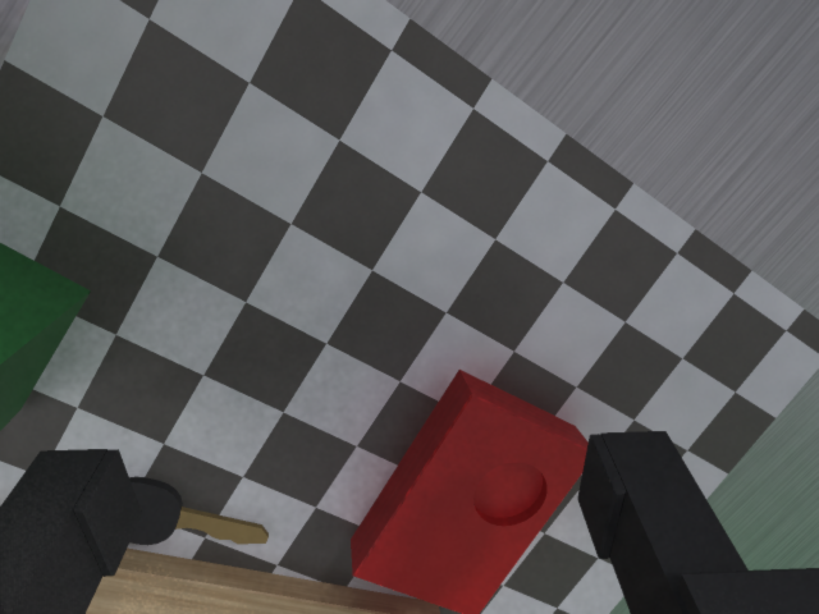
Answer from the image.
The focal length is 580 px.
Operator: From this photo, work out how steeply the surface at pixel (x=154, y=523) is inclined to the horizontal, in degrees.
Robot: Roughly 0 degrees
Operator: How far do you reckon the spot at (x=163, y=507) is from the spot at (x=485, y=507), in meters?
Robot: Roughly 0.095 m
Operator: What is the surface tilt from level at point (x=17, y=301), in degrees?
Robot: Roughly 90 degrees
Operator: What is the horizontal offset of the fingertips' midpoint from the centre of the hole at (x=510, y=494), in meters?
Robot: Roughly 0.055 m
